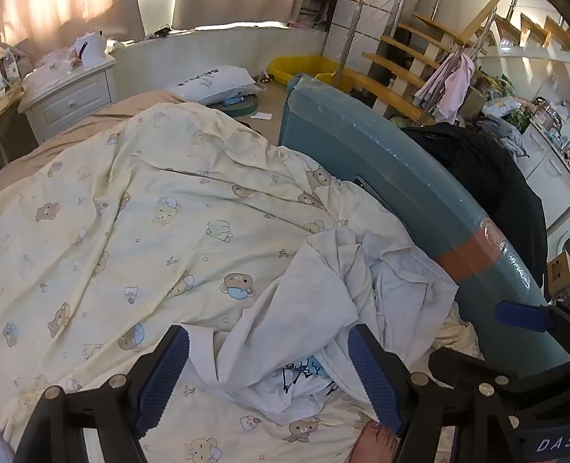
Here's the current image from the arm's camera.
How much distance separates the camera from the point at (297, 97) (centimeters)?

Roughly 46 centimeters.

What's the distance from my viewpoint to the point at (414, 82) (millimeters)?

Somewhere near 1341 millimeters.

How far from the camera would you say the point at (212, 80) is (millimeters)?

I'd say 1367 millimeters.

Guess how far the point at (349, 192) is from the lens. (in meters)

The camera is 0.49 meters from the point at (349, 192).

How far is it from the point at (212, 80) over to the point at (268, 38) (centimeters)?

About 74 centimeters.

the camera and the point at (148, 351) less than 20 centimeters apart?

nope

